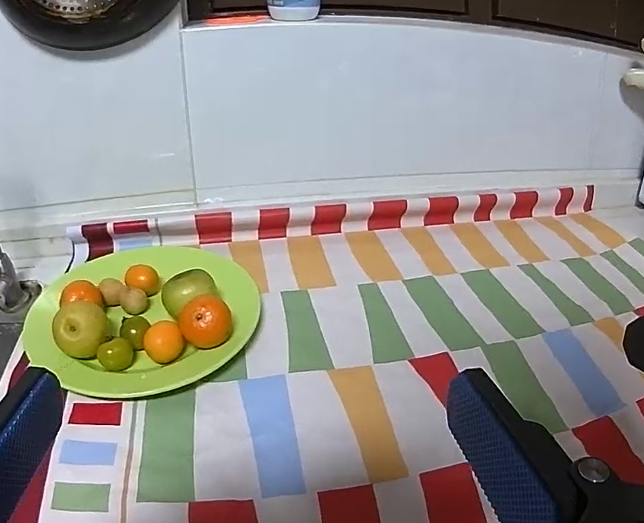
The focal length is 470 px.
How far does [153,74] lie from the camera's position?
452mm

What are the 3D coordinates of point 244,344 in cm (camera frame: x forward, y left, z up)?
(37.0, 6.1, -6.7)

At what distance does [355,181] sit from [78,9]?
14.78 inches

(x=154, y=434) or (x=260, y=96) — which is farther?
(x=260, y=96)

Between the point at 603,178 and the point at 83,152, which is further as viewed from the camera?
the point at 603,178

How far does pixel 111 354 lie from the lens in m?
0.339

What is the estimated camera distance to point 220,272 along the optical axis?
1.517 ft

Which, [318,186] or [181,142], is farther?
[318,186]

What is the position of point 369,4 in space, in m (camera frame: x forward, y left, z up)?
(0.528, -0.069, 0.322)

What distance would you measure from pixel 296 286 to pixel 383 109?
23.6cm

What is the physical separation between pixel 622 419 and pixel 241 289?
0.367m

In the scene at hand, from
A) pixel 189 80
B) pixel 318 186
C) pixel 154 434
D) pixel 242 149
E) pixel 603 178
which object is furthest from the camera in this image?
pixel 603 178

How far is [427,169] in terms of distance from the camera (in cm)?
58.8

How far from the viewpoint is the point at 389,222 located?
1.912 feet

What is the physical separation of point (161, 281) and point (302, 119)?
9.48 inches

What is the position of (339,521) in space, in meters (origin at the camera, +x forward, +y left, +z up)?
(0.257, -0.016, -0.160)

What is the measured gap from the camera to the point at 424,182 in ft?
1.949

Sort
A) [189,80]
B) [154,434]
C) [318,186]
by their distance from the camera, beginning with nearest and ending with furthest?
[154,434], [189,80], [318,186]

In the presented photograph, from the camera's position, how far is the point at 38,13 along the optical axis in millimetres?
353

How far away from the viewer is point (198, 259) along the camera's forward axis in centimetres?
47.9

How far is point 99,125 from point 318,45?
0.262m

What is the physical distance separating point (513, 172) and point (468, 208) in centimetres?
10.0

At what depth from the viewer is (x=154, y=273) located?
1.425 ft
